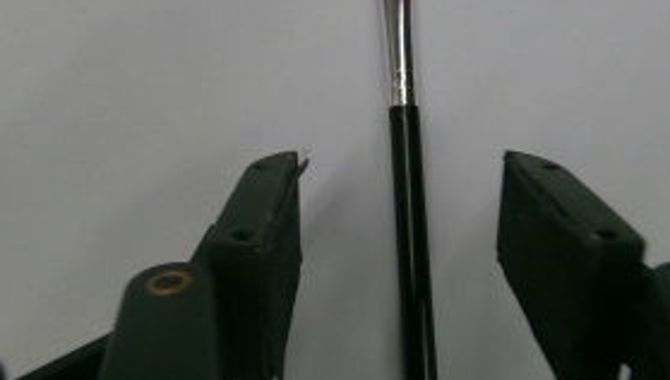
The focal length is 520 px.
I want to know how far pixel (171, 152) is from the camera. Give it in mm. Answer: roughly 130 millimetres
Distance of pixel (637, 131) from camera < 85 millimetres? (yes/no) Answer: no
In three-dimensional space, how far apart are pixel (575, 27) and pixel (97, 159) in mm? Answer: roughly 127 millimetres
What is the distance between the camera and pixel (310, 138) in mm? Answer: roughly 130 millimetres
